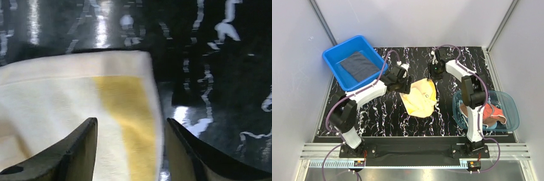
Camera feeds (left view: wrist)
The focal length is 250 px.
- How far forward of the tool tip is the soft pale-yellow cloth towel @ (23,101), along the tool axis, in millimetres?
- 38 mm from the fingertips.
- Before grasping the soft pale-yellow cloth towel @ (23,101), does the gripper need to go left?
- Yep.
